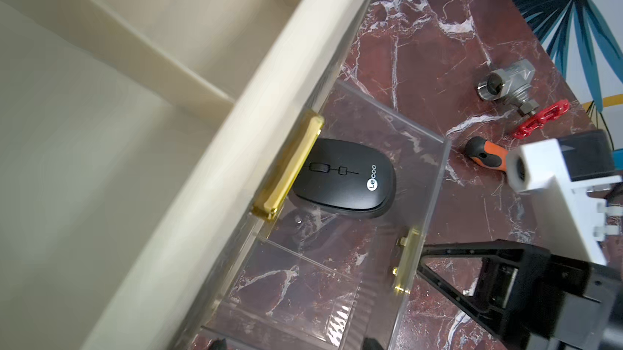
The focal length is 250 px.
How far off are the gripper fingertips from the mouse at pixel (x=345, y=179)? 13.7 cm
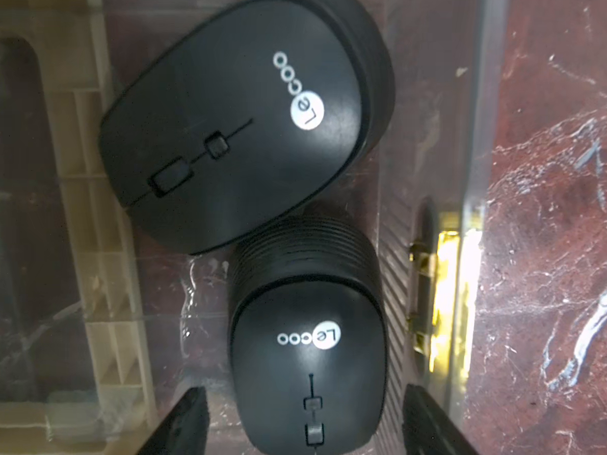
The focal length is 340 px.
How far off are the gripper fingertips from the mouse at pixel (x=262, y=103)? 7.8 cm
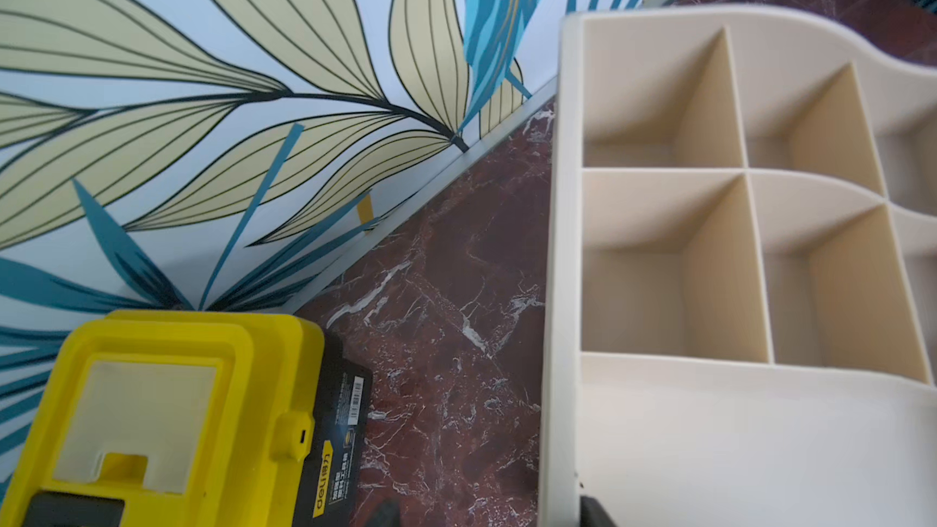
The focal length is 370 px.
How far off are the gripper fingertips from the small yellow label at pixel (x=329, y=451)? 25.7 cm
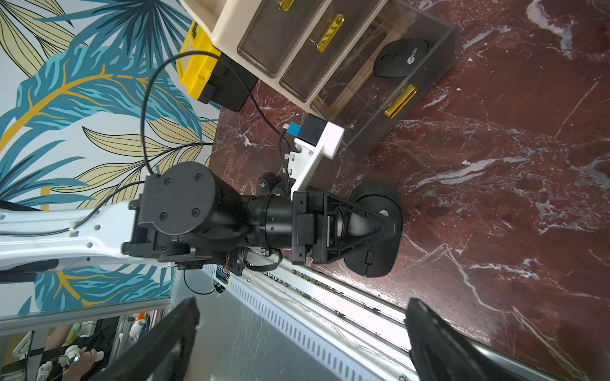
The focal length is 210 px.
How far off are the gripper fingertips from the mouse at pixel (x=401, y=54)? 36.2 cm
